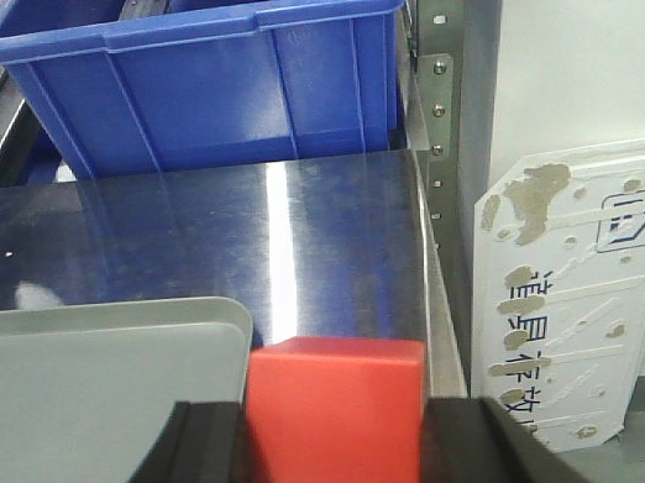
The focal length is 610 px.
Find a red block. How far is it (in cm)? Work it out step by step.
Pixel: (331, 402)
Opposite edges: (251, 434), (419, 441)
Span in pixels = sqrt((419 - 251)^2 + (441 - 434)^2) = 168 px
True span: about 3.0 cm
Depth = focal length * true span / span in pixels = 610 * 3.0 / 168 = 10.9 cm
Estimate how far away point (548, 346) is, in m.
1.05
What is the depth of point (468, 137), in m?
0.86
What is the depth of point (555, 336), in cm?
103.4
